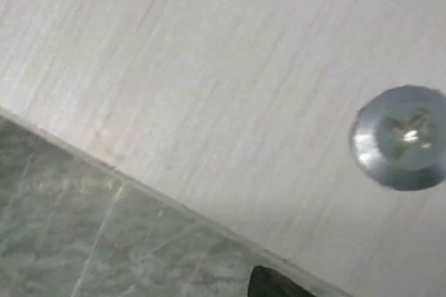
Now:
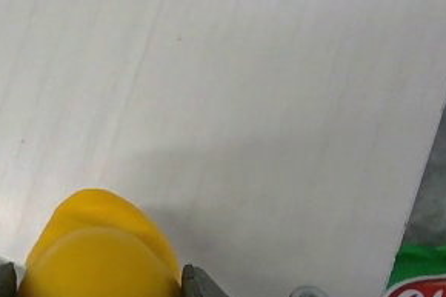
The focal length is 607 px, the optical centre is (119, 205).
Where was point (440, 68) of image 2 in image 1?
out of view
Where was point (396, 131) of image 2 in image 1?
out of view
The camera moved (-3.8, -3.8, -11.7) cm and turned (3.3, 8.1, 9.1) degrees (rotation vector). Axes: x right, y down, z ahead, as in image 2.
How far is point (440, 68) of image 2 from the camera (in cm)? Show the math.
Same point in image 1: out of view, so can't triangulate
Depth ≈ 18.8 cm
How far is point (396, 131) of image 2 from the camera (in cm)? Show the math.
Same point in image 1: out of view, so can't triangulate
Depth ≈ 18.8 cm
